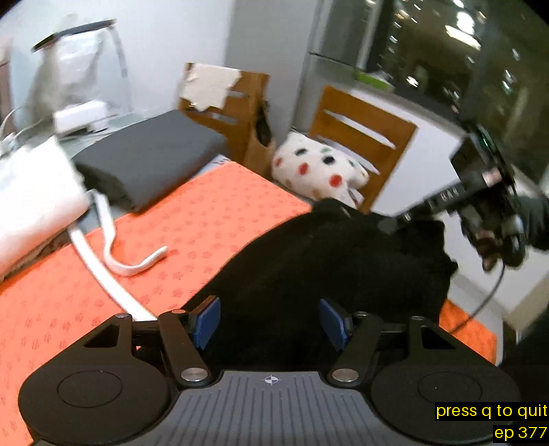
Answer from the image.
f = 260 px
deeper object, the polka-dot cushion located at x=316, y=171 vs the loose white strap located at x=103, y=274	The polka-dot cushion
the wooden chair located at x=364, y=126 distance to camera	850 mm
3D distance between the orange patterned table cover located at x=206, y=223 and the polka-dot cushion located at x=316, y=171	554 mm
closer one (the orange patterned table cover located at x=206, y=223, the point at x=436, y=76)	The orange patterned table cover located at x=206, y=223
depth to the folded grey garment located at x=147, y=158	351 mm
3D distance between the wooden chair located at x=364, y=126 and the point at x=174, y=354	976 mm
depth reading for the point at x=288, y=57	947 mm
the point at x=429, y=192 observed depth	1383 mm
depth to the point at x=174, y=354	68 mm
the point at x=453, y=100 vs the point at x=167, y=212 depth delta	745 mm
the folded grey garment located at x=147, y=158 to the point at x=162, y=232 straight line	137 mm
